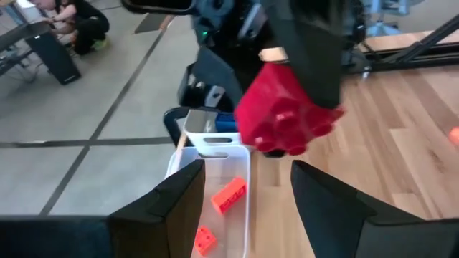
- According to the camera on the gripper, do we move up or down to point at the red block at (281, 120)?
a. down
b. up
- b
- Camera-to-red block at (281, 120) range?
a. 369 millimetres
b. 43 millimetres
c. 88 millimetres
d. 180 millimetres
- c
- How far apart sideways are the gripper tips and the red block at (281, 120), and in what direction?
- right 9 millimetres
